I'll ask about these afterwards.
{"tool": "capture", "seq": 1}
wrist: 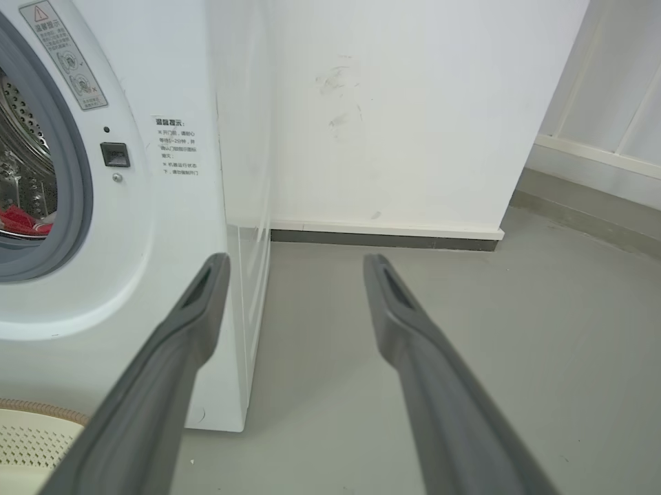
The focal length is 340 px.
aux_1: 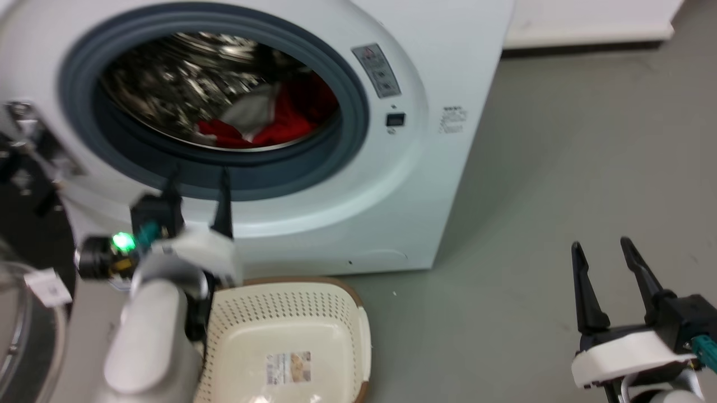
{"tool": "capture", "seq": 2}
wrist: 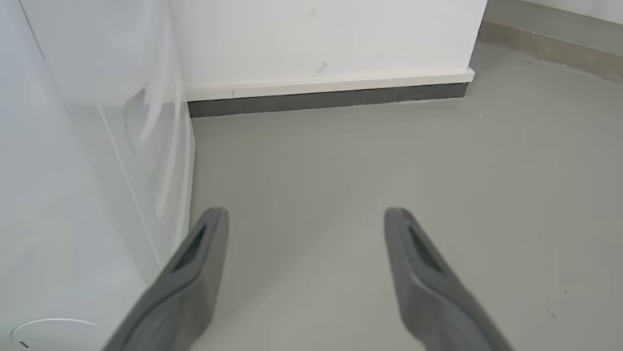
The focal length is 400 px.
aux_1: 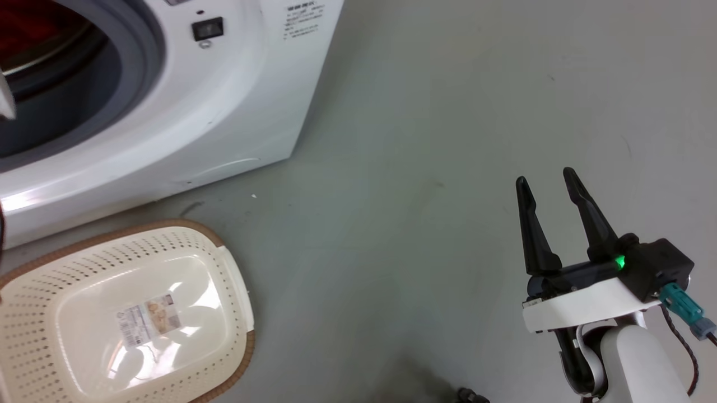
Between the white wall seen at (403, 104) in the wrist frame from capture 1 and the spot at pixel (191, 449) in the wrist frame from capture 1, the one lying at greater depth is the white wall seen at (403, 104) in the wrist frame from capture 1.
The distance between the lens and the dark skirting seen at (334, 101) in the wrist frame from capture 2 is 97 cm.
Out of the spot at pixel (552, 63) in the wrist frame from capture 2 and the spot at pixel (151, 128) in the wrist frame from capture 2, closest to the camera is the spot at pixel (151, 128) in the wrist frame from capture 2.
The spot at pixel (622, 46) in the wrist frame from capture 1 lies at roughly 114 cm from the camera.
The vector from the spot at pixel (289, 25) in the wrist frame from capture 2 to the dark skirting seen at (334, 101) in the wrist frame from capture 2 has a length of 21 cm.
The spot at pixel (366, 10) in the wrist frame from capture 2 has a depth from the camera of 84 cm.
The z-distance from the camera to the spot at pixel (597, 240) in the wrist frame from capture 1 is 119 cm.
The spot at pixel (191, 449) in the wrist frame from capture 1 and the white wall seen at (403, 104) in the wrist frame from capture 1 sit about 84 cm from each other.
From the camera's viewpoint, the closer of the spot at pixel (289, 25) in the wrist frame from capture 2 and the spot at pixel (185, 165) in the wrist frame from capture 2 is the spot at pixel (185, 165) in the wrist frame from capture 2.
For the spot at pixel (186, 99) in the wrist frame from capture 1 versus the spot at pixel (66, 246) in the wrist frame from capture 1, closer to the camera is the spot at pixel (186, 99) in the wrist frame from capture 1.
